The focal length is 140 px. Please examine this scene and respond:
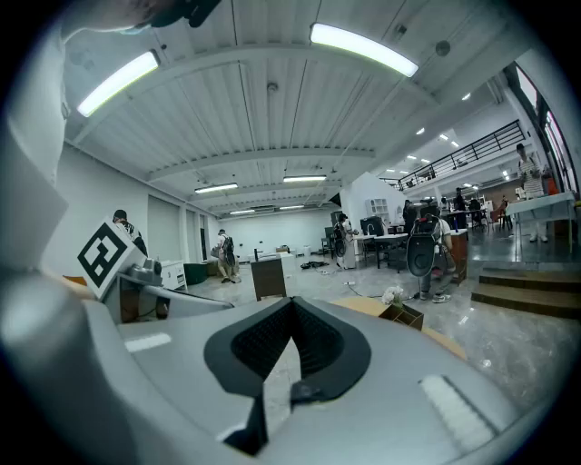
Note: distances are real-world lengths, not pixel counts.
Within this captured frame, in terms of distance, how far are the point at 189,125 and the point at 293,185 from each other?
3236 mm

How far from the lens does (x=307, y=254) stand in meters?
5.201

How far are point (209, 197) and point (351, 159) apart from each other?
4.320 metres

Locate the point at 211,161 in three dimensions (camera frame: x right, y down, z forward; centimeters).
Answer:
(-159.3, -136.0, 230.1)

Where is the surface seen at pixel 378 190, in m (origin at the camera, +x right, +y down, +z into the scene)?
(3.427, -1.607, 4.858)

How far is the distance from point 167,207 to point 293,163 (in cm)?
400.8

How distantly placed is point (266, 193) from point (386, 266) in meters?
4.231

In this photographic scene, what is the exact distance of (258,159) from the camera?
2434mm

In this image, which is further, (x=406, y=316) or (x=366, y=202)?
(x=366, y=202)

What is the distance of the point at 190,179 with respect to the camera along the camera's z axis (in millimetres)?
2939

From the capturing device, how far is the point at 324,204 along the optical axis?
5.474m

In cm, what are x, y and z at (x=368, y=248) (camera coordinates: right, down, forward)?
(222.0, 52.6, 370.9)

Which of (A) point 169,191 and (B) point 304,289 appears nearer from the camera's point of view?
(B) point 304,289

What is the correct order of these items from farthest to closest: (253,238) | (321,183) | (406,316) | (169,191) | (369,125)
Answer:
1. (253,238)
2. (321,183)
3. (169,191)
4. (369,125)
5. (406,316)

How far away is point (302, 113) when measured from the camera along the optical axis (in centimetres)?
168.0

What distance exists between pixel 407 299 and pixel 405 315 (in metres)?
1.380

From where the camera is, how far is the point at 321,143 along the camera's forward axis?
2.472 meters

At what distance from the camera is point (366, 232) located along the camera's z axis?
3765 mm

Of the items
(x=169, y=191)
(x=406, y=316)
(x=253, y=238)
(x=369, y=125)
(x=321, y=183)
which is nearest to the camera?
(x=406, y=316)

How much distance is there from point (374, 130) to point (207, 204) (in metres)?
5.534

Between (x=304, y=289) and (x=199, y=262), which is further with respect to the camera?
(x=199, y=262)

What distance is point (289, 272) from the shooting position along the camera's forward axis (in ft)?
11.344

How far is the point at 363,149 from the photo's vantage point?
2.683 meters
